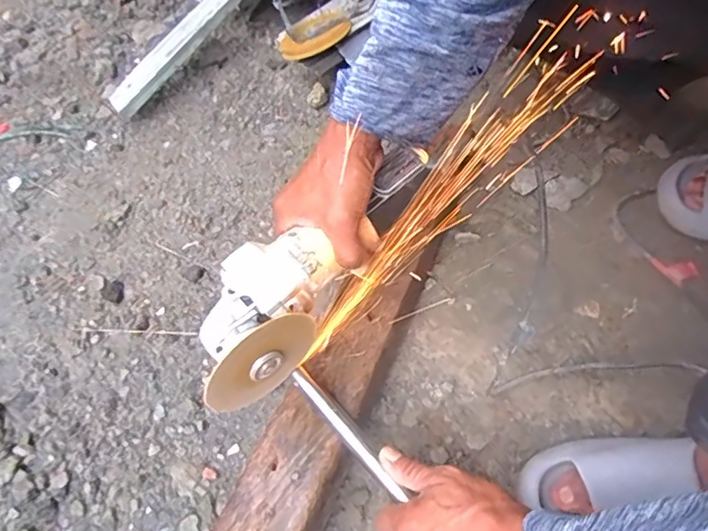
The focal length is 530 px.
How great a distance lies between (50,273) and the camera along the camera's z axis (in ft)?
2.394

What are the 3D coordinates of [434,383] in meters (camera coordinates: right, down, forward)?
(0.085, 0.123, 0.539)

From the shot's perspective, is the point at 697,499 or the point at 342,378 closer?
the point at 697,499

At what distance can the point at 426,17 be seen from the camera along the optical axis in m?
0.397

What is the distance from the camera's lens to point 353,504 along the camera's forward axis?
0.501m

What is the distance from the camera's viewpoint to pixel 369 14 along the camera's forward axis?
75.1 centimetres

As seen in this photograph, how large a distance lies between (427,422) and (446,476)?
0.118 metres

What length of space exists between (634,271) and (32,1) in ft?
3.934

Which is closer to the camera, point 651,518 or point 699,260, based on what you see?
point 651,518

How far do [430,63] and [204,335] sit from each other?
284mm

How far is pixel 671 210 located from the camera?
58.0 centimetres

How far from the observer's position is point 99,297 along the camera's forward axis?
2.285 feet

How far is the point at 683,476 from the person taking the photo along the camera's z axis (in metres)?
0.393

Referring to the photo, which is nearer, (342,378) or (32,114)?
(342,378)

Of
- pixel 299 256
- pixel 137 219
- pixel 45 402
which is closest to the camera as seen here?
pixel 299 256

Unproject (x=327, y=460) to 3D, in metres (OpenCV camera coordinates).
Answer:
(-0.022, 0.171, 0.459)

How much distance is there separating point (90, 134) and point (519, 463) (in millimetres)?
790

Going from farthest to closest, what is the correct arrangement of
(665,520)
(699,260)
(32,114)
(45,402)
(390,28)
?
(32,114) > (45,402) > (699,260) > (390,28) > (665,520)

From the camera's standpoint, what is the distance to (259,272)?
0.447 m

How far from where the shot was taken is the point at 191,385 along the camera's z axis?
0.603m

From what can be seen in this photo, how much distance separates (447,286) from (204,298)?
299mm

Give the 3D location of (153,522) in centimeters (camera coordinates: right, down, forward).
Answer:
(-19.1, 24.9, 52.3)

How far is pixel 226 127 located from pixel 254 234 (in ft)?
0.737
